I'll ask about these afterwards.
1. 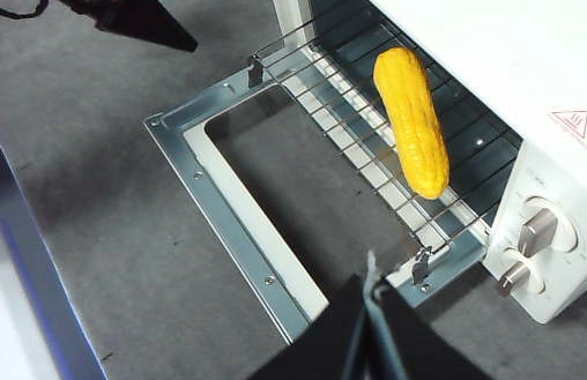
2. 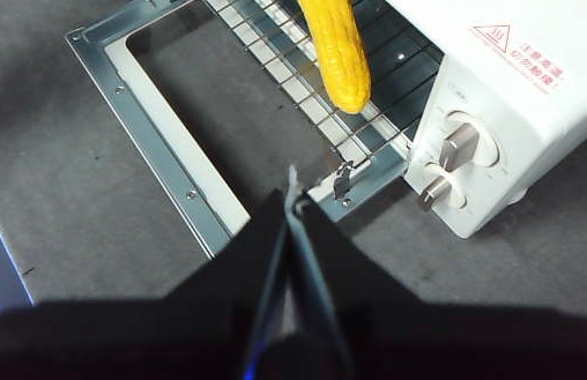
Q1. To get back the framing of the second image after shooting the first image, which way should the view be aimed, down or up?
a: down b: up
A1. a

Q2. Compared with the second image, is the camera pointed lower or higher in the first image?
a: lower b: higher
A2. b

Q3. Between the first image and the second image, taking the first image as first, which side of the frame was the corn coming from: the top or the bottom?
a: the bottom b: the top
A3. a

